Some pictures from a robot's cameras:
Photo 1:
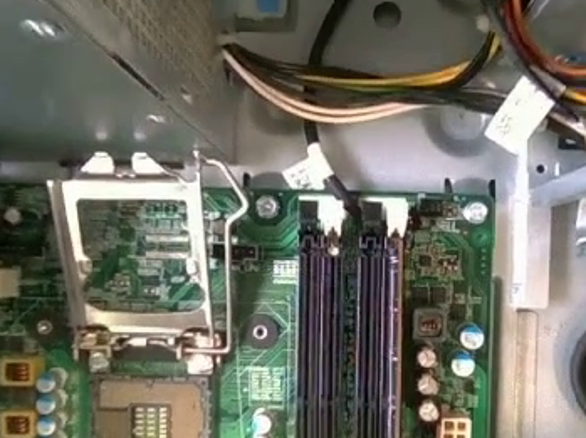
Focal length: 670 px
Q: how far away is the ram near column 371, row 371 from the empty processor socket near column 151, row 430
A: 7.9 centimeters
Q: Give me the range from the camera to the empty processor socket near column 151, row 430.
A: 23.0 centimeters
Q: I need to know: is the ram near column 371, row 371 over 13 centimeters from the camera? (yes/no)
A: yes
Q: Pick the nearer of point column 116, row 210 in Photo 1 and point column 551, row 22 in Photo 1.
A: point column 551, row 22 in Photo 1
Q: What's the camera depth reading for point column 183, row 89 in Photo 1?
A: 17.3 centimeters
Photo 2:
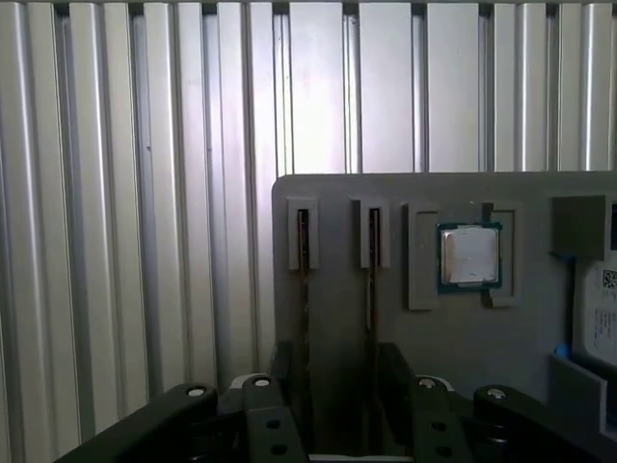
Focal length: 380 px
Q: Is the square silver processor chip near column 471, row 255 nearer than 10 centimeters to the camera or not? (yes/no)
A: no
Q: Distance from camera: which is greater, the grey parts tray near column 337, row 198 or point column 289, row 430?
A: the grey parts tray near column 337, row 198
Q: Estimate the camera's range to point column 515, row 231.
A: 20.7 centimeters
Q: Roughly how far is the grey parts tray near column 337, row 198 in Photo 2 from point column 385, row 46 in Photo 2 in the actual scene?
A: 9.2 centimeters
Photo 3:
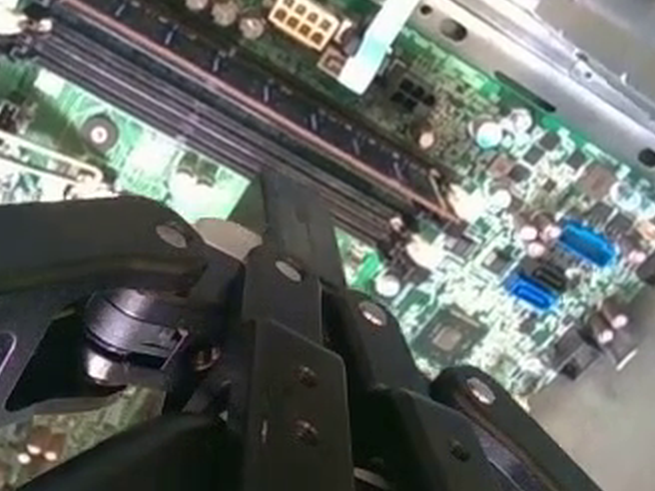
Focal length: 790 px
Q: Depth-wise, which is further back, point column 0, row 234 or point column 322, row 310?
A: point column 322, row 310
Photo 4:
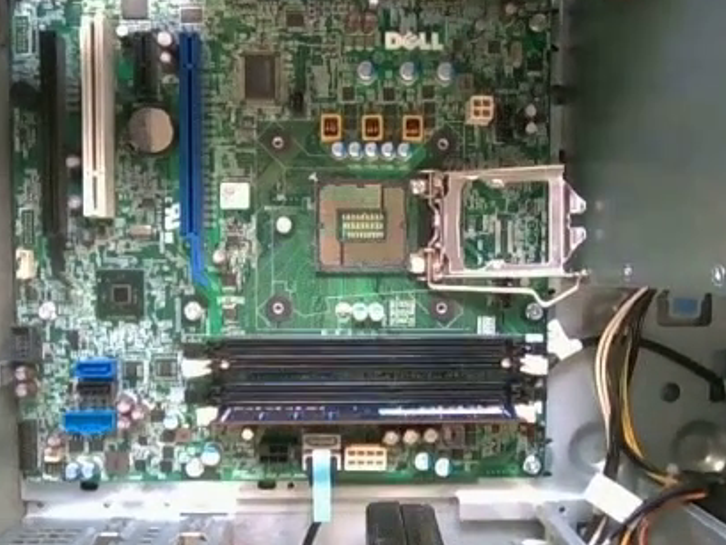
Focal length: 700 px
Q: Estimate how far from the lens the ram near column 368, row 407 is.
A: 30.8 centimeters
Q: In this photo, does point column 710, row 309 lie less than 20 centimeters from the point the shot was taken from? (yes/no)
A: no
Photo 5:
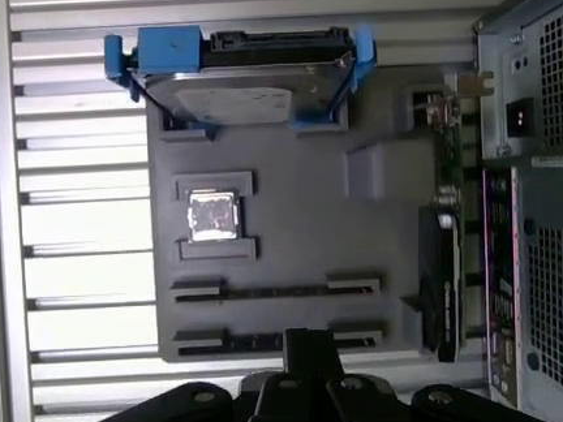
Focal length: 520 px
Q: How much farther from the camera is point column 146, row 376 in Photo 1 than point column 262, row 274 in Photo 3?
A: 11.2 centimeters
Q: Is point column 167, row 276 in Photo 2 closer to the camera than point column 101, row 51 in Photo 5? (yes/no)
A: yes
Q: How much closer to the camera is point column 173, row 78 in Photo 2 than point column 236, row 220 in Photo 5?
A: 14.7 centimeters
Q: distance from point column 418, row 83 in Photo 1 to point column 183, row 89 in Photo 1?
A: 9.4 centimeters
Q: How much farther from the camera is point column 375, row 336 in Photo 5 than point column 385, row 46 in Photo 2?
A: 14.0 centimeters
